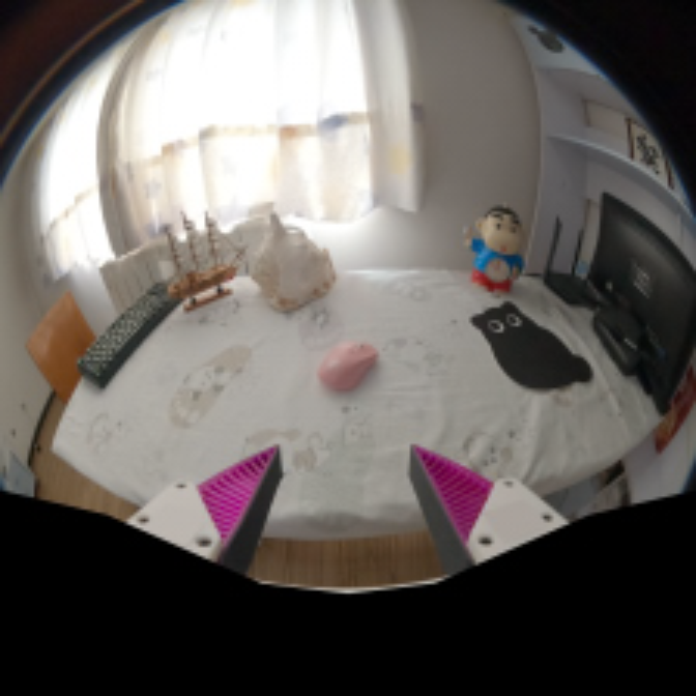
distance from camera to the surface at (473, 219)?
Relative to the camera, the surface at (473, 219) sits at a depth of 80.2 centimetres.

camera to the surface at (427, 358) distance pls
Seen from the camera, the surface at (427, 358) lies at a depth of 45.8 centimetres.

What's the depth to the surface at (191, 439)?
From the lens, the surface at (191, 439) is about 32.9 centimetres away.

